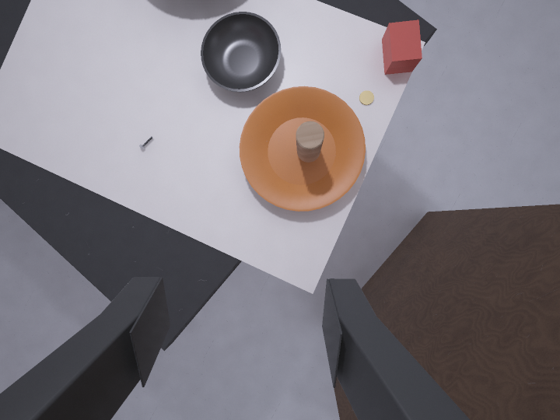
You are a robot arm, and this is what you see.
| depth of the bolt at (142, 145) | 40 cm. |
| measured depth of point (463, 42) | 108 cm. |
| the cylinder at (309, 141) camera distance | 31 cm. |
| the plate at (281, 159) depth (from camera) | 39 cm. |
